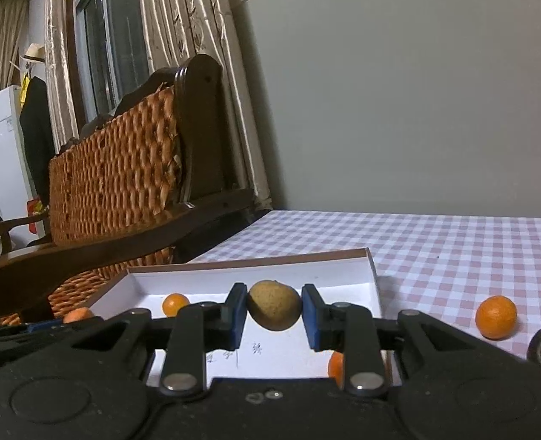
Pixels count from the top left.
distant one of the spot at pixel (103, 28), the spot at pixel (493, 279):
The spot at pixel (103, 28)
deeper of the spot at pixel (159, 226) and the spot at pixel (152, 269):
The spot at pixel (159, 226)
viewer distance to the spot at pixel (30, 304):
14.1 in
the spot at pixel (104, 157) depth from viewpoint:
38.4 in
the spot at pixel (374, 203) depth estimate:
24.5 in
spatial distance the spot at pixel (103, 28) to the spot at pixel (152, 269):
72.5 in
3D distance between the spot at pixel (374, 203) and the spot at pixel (104, 157):
34.6 in
